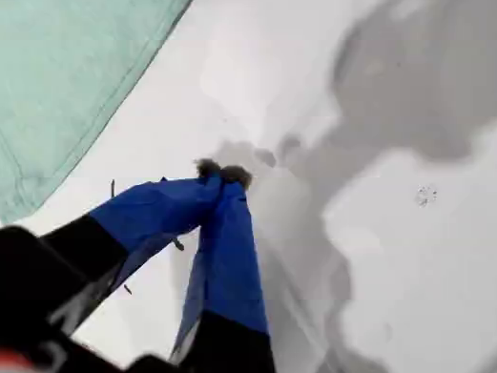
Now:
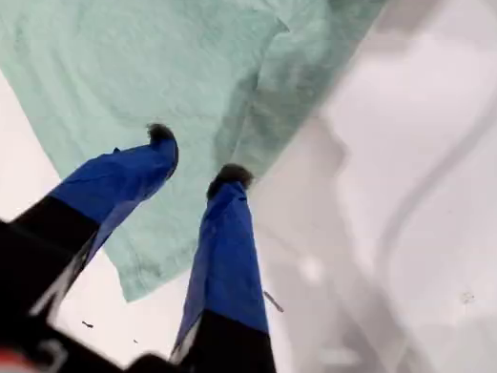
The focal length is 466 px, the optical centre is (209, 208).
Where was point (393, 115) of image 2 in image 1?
out of view
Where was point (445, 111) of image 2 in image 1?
out of view
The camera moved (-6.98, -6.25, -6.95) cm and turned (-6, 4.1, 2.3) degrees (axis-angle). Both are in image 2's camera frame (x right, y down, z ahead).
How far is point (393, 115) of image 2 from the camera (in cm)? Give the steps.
In image 1: out of view, so can't triangulate
Depth by eye ≈ 23.4 cm
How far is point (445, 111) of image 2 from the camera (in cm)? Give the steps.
In image 1: out of view, so can't triangulate
Depth by eye ≈ 22.3 cm
